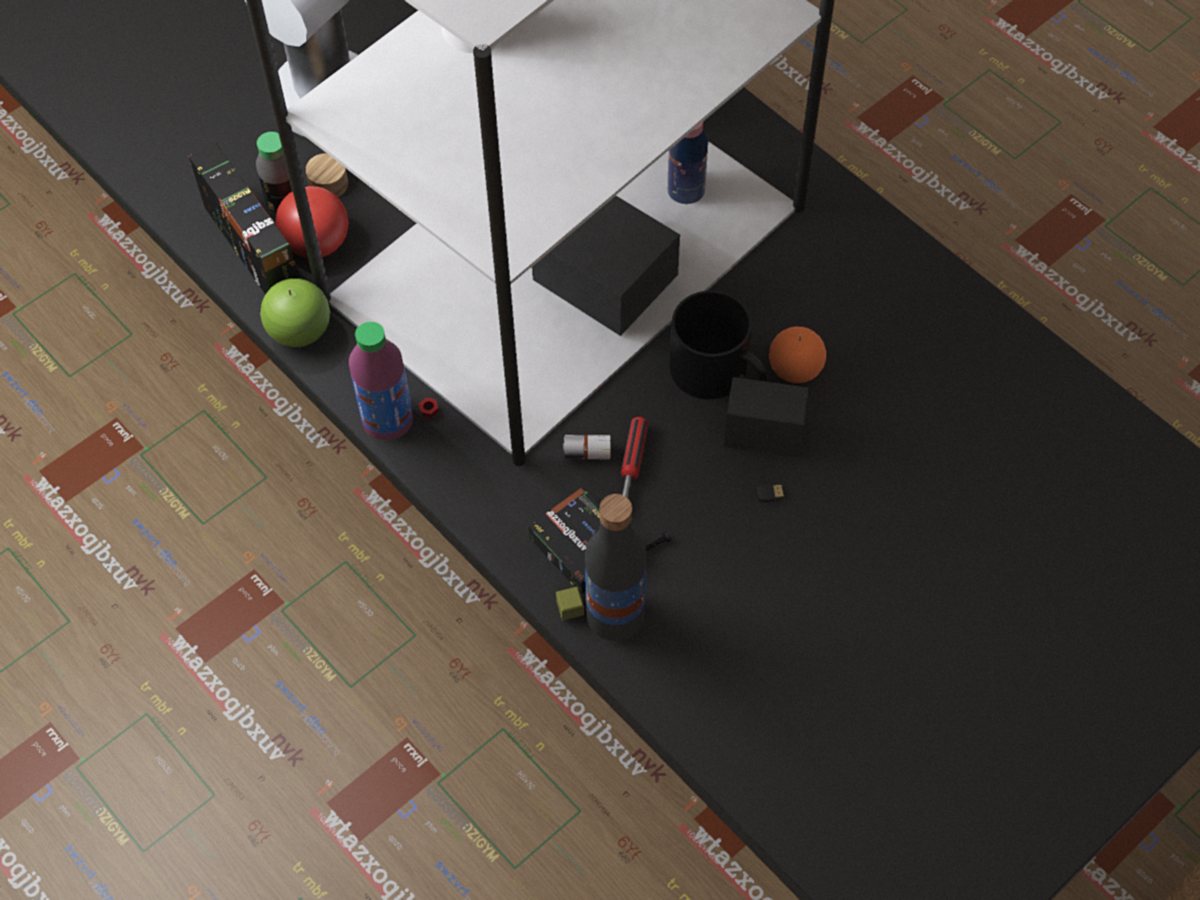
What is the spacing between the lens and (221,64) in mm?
2273

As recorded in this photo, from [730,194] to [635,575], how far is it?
0.601 metres

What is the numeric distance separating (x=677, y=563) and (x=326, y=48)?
0.744 metres

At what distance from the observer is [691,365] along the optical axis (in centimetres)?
196.5

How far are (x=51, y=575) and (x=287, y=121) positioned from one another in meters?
1.137

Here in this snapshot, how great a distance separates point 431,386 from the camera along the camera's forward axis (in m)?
2.019

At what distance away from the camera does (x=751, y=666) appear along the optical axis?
6.064 ft

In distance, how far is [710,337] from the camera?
2.051 metres

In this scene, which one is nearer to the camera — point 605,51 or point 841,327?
point 605,51

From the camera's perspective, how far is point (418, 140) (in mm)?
1788

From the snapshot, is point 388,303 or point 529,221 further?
point 388,303

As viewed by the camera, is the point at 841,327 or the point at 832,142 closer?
the point at 841,327

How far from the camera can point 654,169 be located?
217.4cm

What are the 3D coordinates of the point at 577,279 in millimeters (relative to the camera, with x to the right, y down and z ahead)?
(-25, -191, 2019)

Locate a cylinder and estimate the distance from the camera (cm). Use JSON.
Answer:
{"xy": [327, 174], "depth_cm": 214.5}

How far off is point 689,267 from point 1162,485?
58.3 cm

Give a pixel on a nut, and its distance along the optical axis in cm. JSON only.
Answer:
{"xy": [429, 412], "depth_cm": 199.6}

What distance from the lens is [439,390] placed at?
2.015 m

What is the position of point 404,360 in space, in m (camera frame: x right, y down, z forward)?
(-0.221, -0.101, 2.036)
